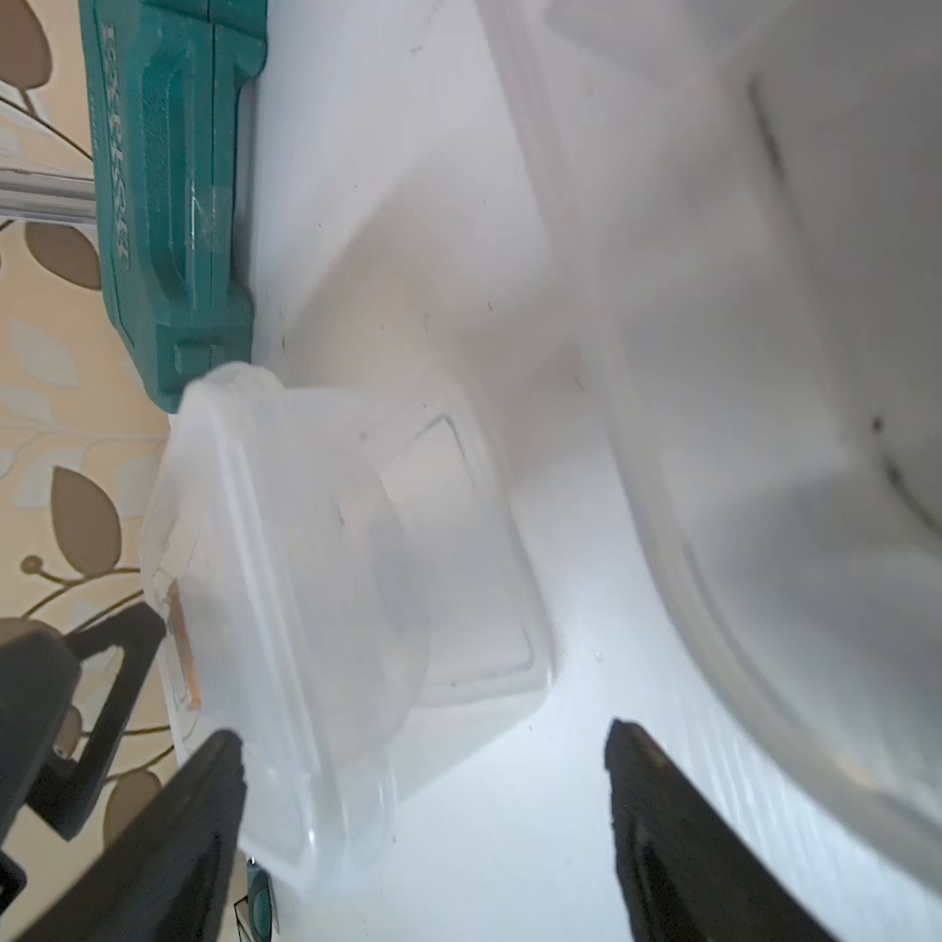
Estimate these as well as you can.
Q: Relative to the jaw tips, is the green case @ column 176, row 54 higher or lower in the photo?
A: higher
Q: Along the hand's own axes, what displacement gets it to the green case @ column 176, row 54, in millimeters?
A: 114 millimetres to the left, 136 millimetres up, 235 millimetres forward
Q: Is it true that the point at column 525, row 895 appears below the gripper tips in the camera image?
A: yes
